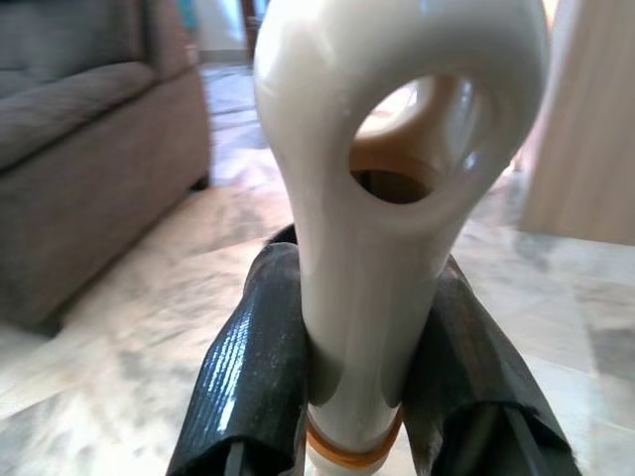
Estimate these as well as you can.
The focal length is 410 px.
Determine the distance from the surface at 81,448 to the surface at 571,19. Round it.

roughly 55 in

Find the distance between the surface at 608,358 and the surface at 543,163. Round it.

Close to 20 in.

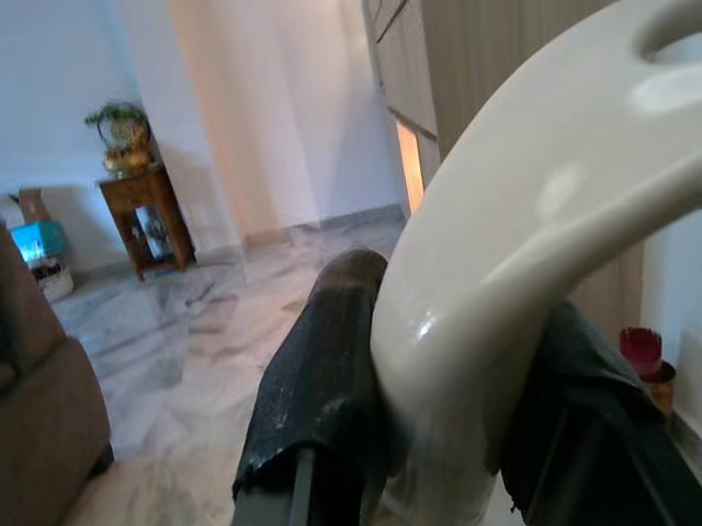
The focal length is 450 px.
Determine the distance from the surface at 295,331 to the surface at 425,469. Round it.

roughly 1 in

Find the distance between the surface at 656,290 and the surface at 512,414. Round it.

Close to 46 in.

